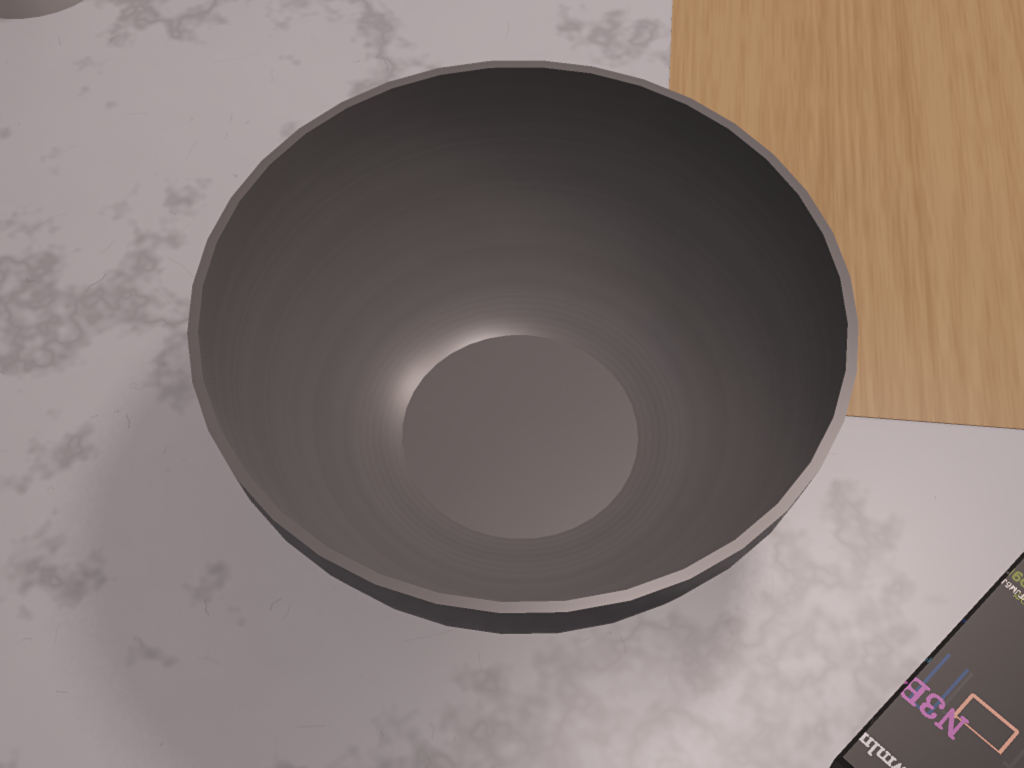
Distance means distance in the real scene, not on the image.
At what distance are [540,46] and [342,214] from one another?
140mm

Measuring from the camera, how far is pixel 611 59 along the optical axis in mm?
582

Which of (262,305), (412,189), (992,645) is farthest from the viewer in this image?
(412,189)

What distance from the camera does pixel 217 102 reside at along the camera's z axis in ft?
1.864

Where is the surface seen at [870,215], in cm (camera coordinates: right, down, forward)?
(12.7, -6.0, 54.2)

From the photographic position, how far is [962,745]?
230 mm

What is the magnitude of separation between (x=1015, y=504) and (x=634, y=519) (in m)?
0.122

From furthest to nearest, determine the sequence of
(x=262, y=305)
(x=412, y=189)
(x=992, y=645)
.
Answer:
(x=412, y=189)
(x=262, y=305)
(x=992, y=645)

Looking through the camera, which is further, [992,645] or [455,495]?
[455,495]

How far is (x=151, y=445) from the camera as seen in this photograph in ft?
1.607

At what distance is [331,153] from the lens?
47.4 cm

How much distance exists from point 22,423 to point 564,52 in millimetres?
244

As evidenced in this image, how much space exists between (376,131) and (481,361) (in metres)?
0.082

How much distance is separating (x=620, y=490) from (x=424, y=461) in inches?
2.46

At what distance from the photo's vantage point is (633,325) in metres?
0.505

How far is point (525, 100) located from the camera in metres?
0.486

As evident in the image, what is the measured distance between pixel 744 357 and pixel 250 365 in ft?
0.501

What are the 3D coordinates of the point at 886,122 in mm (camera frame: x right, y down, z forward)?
(139, -97, 565)

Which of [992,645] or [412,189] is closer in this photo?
[992,645]

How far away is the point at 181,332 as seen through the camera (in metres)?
0.513

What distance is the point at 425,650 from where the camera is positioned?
1.488 ft

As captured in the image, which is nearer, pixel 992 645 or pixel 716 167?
pixel 992 645

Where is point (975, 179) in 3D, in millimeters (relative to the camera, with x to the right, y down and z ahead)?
(168, -74, 551)
